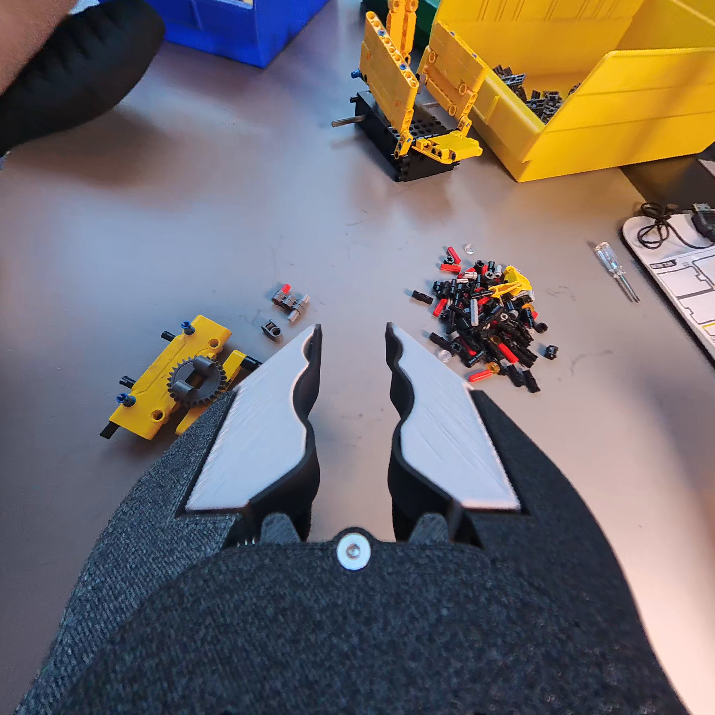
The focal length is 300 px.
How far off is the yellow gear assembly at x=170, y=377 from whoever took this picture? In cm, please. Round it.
roughly 17 cm
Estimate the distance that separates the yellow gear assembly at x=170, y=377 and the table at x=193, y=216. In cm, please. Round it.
roughly 14 cm
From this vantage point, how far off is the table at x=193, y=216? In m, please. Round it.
roughly 0.24 m
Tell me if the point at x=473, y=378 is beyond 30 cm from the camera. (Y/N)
N
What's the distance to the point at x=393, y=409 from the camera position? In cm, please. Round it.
roughly 19 cm
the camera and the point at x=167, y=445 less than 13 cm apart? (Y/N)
N
